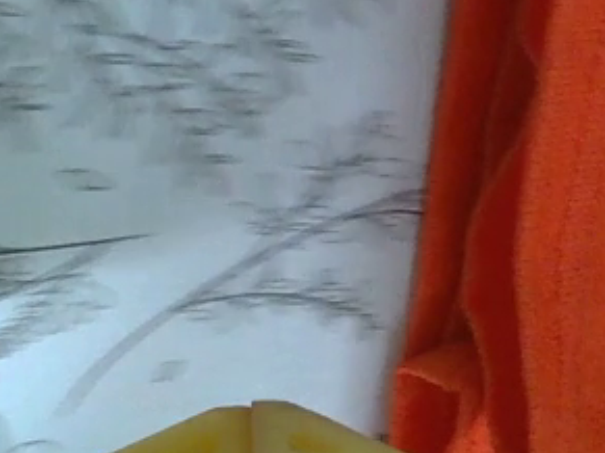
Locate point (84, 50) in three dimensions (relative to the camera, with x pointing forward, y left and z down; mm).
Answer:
(101, 28, -23)

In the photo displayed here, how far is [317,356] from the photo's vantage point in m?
0.134

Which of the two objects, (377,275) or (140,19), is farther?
(377,275)

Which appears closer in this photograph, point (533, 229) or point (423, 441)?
point (533, 229)

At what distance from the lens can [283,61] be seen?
113mm

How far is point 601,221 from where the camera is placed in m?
0.128

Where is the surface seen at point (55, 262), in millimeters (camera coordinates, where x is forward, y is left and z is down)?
(110, 34, 5)

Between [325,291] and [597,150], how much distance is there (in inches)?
1.81

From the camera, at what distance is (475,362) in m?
0.133

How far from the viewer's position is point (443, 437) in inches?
5.52

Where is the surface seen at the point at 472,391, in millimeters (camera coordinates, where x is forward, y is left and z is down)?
(134, -27, 26)

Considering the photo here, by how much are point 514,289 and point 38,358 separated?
0.070 meters

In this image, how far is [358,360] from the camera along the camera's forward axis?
138 mm

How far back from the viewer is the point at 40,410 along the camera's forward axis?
0.386 ft

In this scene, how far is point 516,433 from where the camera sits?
13.2 cm

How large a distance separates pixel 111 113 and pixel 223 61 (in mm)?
17

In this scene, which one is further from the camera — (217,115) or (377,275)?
(377,275)

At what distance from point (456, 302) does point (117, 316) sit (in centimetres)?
5.4

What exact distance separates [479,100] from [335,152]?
0.023 metres

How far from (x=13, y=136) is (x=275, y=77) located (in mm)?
37

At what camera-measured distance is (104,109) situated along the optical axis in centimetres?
10.5
